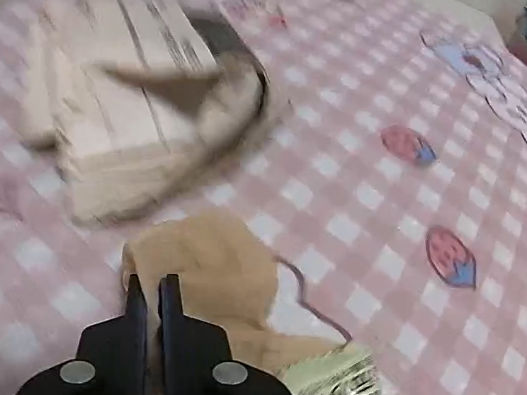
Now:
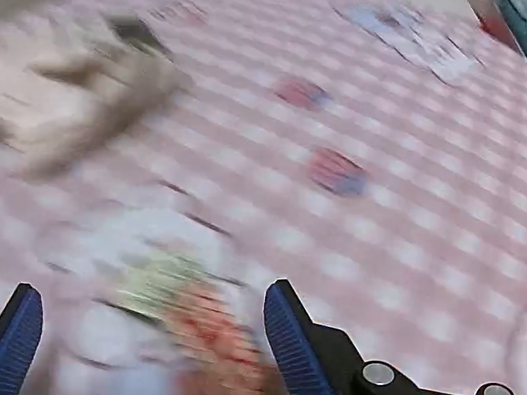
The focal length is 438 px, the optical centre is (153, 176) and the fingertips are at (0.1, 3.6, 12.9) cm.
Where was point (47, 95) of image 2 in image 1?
[120, 109]
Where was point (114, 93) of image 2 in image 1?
[215, 123]
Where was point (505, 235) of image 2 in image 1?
out of view
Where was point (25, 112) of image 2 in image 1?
[88, 128]
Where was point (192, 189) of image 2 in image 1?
[305, 267]
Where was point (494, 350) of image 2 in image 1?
out of view
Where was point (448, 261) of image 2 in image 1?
out of view
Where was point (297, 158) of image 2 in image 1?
[410, 234]
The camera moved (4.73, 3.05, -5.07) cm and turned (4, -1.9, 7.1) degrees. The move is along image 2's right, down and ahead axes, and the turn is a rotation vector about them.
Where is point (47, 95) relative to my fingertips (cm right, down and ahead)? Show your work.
In image 1: (120, 109)
Lens distortion: small
Corrected for the turn = (120, 109) rotated by (-4, 1.9, -7.1) degrees = (129, 144)
Shift in x = 129 - 47 = 82 px
Pixels from centre = 129 - 153 = -24 px
Depth = (focal length * move right - pixels from centre * move ahead) / shift = (438 * 4.73 - (-24) * (-5.07)) / 82 = (2071.74 - 121.68) / 82 = 1950.06 / 82 = 23.8 cm
Right of the camera: about -5.9 cm
Down from the camera: about -4.5 cm
Offset = (right, down, depth) - fingertips = (-5.9, -4.5, 23.8) - (0.1, 3.6, 12.9) = (-6.0, -8.1, 10.9) cm
Between the fingers? no
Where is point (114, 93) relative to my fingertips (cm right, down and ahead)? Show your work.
In image 1: (215, 123)
Lens distortion: small
Corrected for the turn = (215, 123) rotated by (-4, 1.9, -7.1) degrees = (224, 145)
Shift in x = 224 - 114 = 110 px
Pixels from centre = 224 - 153 = 71 px
Depth = (focal length * move right - pixels from centre * move ahead) / shift = (438 * 4.73 - 71 * (-5.07)) / 110 = (2071.74 - (-359.97)) / 110 = 2431.71 / 110 = 22.1 cm
Right of the camera = (x - centre x) * depth / focal length = (114 - 153) * 22.1 / 438 = -2.0 cm
Down from the camera = (y - centre y) * depth / focal length = (93 - 176) * 22.1 / 438 = -4.2 cm
Offset = (right, down, depth) - fingertips = (-2.0, -4.2, 22.1) - (0.1, 3.6, 12.9) = (-2.1, -7.8, 9.2) cm
Between the fingers? no
